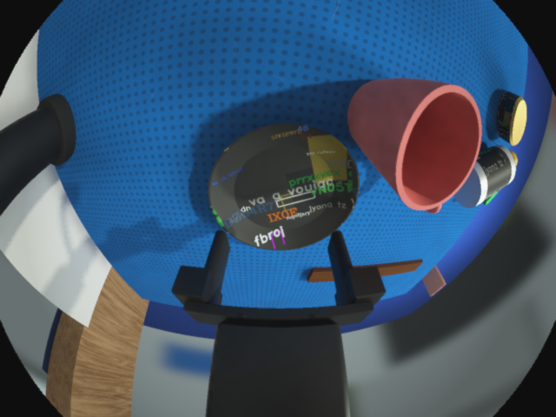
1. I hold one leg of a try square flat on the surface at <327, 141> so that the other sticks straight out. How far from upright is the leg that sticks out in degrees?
34
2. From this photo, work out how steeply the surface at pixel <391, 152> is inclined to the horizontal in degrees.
89
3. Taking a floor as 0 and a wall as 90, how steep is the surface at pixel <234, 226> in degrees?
33
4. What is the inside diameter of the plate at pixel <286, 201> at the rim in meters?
0.139
